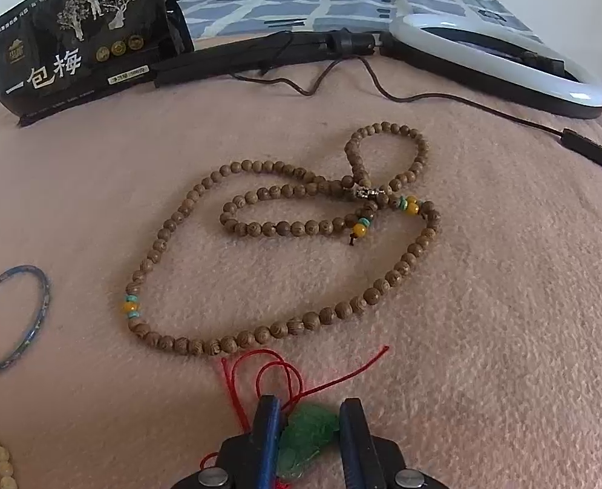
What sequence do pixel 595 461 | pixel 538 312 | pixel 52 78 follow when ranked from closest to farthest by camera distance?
pixel 595 461 < pixel 538 312 < pixel 52 78

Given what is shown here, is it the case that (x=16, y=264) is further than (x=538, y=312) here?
Yes

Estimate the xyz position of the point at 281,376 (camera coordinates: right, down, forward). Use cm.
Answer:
(-0.7, 4.7, 12.7)

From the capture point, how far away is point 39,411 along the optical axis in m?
0.120

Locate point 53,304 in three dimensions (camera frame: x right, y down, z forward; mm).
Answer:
(-127, 25, 159)

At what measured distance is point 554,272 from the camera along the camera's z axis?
0.149m

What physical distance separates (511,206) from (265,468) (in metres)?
0.179

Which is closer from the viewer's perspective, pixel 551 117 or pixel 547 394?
pixel 547 394

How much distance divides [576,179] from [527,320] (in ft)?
0.446

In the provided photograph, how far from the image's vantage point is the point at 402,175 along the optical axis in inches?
7.57

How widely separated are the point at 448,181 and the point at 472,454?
5.64 inches

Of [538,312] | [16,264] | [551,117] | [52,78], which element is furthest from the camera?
[52,78]

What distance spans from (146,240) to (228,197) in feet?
0.159

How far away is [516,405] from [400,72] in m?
0.290

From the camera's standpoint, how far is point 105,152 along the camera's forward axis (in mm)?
253

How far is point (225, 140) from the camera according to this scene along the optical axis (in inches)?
9.39

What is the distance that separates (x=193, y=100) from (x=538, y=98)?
0.962ft

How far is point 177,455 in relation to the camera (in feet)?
0.358

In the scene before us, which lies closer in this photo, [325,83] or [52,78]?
[325,83]

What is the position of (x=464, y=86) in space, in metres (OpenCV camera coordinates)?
(0.142, -0.146, 0.287)

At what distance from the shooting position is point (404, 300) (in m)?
0.145

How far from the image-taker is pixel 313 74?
0.307 m

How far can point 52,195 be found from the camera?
0.226 meters
